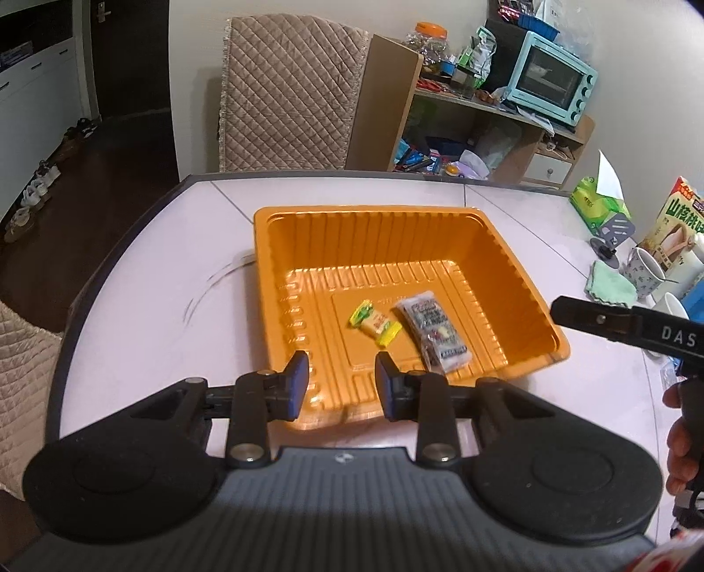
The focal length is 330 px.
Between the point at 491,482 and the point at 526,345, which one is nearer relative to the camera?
the point at 491,482

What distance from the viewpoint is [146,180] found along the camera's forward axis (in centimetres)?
157.8

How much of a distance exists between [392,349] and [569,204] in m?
0.648

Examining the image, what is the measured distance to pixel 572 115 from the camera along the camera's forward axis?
101.8 centimetres

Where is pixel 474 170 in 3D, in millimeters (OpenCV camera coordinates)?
(500, -412, 1139)

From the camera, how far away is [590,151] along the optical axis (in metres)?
1.042

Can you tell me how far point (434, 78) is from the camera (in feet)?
3.126

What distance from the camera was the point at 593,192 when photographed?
22.39 inches

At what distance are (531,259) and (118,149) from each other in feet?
8.074

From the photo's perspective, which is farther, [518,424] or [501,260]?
[501,260]

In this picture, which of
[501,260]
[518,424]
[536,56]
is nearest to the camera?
[518,424]

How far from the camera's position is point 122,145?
5.944 feet

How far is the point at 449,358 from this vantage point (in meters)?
0.287

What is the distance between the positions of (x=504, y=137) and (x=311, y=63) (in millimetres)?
810

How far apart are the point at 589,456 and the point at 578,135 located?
1.567m

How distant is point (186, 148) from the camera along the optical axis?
118.2 centimetres

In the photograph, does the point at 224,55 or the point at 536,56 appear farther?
the point at 536,56

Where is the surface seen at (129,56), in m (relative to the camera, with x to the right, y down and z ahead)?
(-1.723, -1.778, 1.740)

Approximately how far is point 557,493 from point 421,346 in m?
0.268

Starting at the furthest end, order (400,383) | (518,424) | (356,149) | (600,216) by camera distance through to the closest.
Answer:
(356,149)
(600,216)
(400,383)
(518,424)

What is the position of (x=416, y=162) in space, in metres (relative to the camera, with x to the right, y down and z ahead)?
(0.246, -0.394, 1.047)

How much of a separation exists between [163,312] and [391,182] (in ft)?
1.288

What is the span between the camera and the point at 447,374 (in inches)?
11.42
